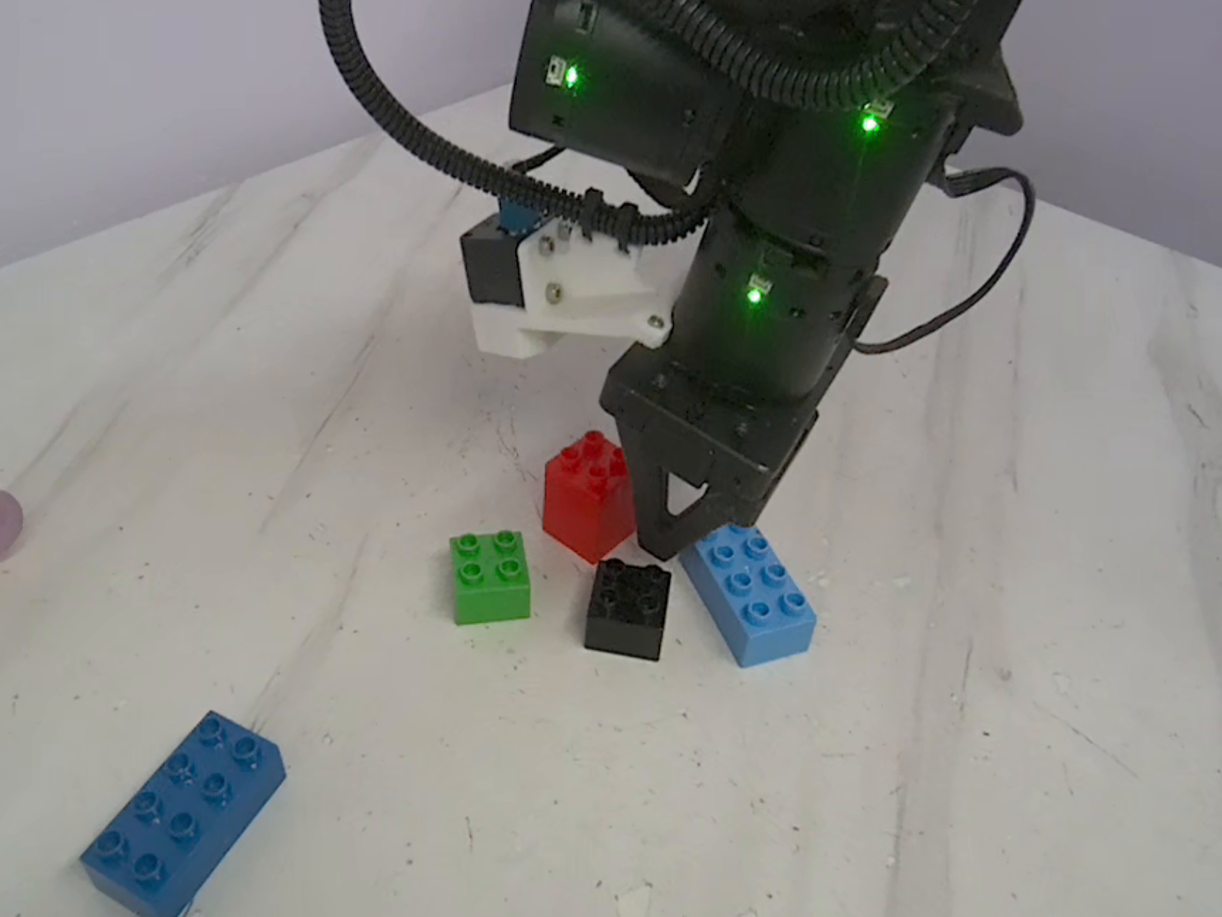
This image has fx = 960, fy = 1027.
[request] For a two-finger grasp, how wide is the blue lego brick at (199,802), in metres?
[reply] Roughly 0.035 metres.
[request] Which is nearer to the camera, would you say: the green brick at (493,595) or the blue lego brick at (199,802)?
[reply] That's the blue lego brick.
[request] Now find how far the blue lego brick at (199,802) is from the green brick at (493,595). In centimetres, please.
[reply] Around 13.8 centimetres.
